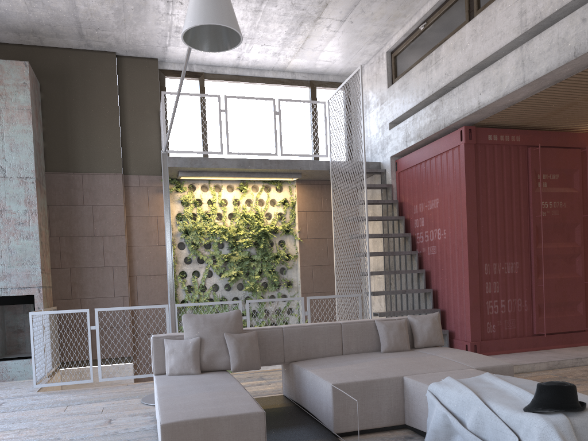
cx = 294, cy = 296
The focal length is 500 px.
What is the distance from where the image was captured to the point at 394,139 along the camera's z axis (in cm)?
832

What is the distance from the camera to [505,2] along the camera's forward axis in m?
5.69

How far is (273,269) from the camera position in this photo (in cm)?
937

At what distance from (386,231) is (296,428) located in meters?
5.42

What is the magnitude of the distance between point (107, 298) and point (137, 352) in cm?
104

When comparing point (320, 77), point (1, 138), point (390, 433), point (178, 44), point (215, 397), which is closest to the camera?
point (215, 397)

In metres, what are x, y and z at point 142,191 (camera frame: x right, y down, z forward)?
(-2.56, -1.77, 8.51)

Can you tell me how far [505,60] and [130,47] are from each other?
18.8 ft

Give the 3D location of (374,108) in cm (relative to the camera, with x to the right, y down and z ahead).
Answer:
(142, -335, 895)

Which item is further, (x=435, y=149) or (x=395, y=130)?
(x=395, y=130)

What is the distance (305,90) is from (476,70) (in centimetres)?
384

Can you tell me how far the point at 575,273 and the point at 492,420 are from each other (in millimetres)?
5327

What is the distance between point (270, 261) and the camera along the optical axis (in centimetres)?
917

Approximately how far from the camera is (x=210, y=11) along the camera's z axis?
3.48 m

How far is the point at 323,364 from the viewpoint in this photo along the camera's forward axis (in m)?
4.69

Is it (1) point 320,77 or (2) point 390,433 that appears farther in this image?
(1) point 320,77

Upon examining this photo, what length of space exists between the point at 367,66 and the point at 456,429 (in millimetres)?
7759

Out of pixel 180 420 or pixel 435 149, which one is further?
pixel 435 149

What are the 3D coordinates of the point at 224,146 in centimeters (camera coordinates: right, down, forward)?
(-125, -269, 905)

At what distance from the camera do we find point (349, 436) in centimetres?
397

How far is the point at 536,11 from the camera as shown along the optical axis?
5263 millimetres

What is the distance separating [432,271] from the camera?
763cm

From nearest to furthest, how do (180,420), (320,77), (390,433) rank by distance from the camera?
1. (180,420)
2. (390,433)
3. (320,77)
